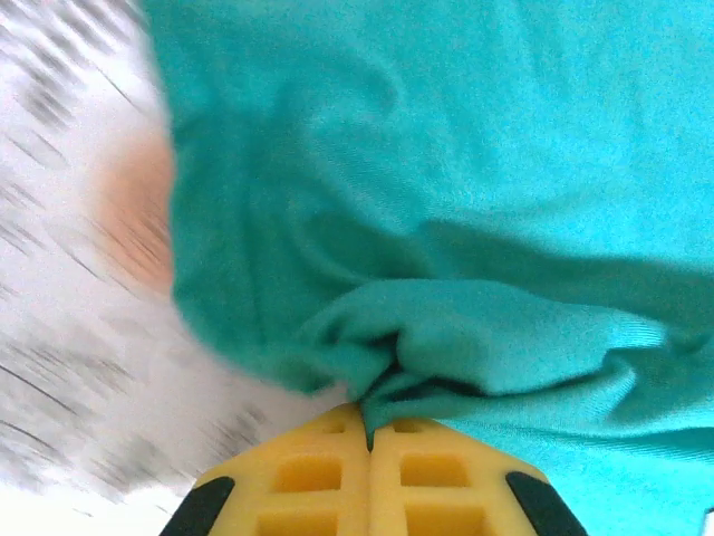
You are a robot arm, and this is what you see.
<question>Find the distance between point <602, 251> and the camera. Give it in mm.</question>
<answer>122</answer>
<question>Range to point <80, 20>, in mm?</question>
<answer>104</answer>
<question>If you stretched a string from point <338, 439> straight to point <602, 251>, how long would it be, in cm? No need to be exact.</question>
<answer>9</answer>
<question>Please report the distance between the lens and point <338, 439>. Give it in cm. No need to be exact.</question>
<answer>8</answer>
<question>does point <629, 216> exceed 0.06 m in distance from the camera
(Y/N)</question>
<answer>Y.</answer>
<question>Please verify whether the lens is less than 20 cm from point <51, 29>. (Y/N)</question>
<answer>Y.</answer>
